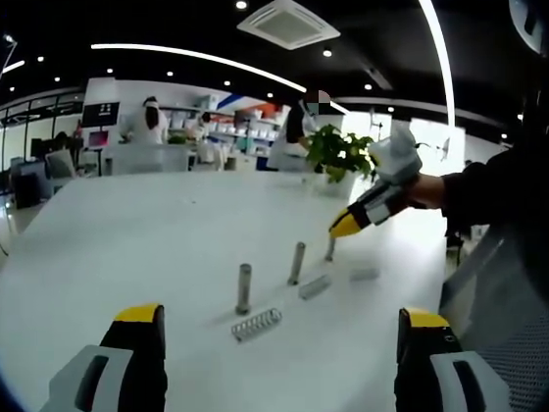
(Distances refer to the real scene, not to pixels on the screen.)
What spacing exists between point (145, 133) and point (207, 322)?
238.1cm

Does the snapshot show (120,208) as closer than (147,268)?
No

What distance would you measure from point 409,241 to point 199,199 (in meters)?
0.606

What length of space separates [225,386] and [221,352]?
1.39 inches

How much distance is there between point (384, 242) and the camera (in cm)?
43.8

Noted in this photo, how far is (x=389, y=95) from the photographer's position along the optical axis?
11.965 ft

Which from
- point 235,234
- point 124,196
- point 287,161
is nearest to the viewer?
point 235,234

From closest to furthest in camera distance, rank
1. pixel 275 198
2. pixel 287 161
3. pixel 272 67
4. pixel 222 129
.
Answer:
pixel 275 198 < pixel 287 161 < pixel 272 67 < pixel 222 129

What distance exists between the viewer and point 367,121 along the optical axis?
4.567m

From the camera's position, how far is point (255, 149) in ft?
15.434

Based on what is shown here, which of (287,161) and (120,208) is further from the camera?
(287,161)

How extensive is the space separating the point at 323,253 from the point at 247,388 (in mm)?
276

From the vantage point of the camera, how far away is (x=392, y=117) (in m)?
4.011

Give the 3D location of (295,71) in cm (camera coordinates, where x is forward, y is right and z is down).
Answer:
(370.0, 39.9, -284.4)

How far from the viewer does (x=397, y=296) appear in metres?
0.240

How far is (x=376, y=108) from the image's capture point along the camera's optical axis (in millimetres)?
4285

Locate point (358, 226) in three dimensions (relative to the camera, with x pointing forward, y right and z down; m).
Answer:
(0.288, 0.123, 0.029)

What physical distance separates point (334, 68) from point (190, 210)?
407.2 cm

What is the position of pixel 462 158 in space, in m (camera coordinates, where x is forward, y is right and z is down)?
(2.773, 3.688, -0.995)

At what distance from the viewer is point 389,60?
2402 mm

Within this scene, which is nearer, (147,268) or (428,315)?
(428,315)

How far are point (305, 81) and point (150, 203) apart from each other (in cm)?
472.6

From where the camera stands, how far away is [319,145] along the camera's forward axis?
0.936 meters
